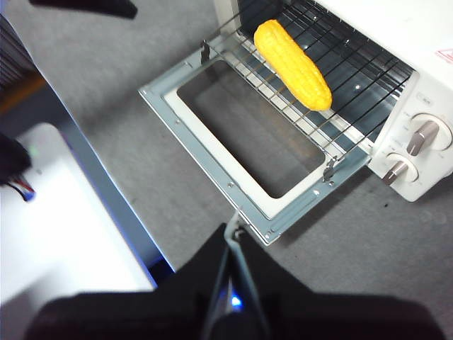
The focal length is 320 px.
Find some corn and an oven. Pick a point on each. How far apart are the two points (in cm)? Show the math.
Corn: pixel (299, 74), depth ≈ 36.5 cm
Oven: pixel (276, 155), depth ≈ 44.8 cm
Difference across the image ≈ 9.1 cm
Depth difference = 44.8 − 36.5 = 8.3 cm
Straight-line distance = √(difference across the image² + depth difference²) = √(9.1² + 8.3²) = 12.3 cm
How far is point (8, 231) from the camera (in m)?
0.455
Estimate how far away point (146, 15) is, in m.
0.593
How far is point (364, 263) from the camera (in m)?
0.376
